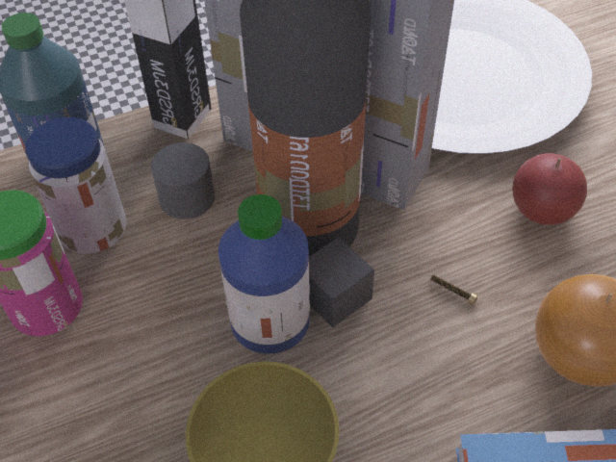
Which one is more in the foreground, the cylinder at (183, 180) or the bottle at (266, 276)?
The bottle

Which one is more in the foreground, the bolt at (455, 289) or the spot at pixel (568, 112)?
The bolt at (455, 289)

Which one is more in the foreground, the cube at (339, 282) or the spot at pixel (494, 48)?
The cube at (339, 282)

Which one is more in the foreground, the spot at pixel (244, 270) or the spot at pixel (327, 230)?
The spot at pixel (244, 270)

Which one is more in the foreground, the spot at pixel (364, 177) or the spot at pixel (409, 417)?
The spot at pixel (409, 417)

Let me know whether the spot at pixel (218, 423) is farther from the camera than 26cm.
Yes

